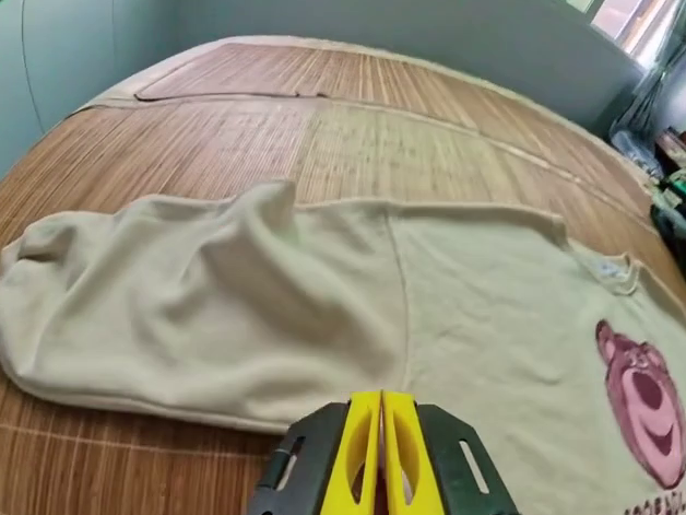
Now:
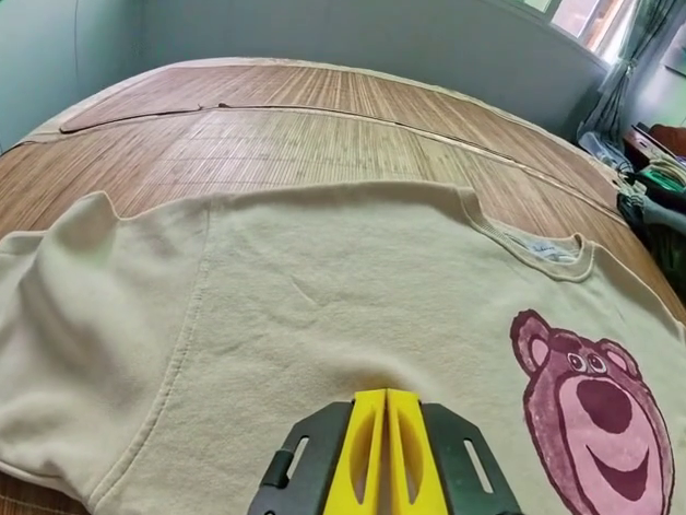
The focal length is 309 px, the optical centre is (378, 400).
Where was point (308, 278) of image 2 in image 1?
[477, 286]
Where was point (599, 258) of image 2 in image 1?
[642, 275]
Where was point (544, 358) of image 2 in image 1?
[613, 354]
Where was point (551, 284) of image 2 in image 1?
[612, 298]
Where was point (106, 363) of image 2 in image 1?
[351, 338]
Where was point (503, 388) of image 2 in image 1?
[592, 374]
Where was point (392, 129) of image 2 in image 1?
[475, 140]
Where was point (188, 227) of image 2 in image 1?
[372, 228]
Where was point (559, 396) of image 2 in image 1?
[622, 381]
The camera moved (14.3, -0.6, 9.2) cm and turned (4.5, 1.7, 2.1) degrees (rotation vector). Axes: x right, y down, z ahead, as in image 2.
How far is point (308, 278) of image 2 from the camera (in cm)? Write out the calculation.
Match in image 1: (477, 286)
Lens distortion: too large to triangulate
Estimated depth ~ 22.0 cm
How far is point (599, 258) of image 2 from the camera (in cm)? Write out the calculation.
Match in image 1: (642, 275)
Lens distortion: too large to triangulate
Estimated depth ~ 37.3 cm
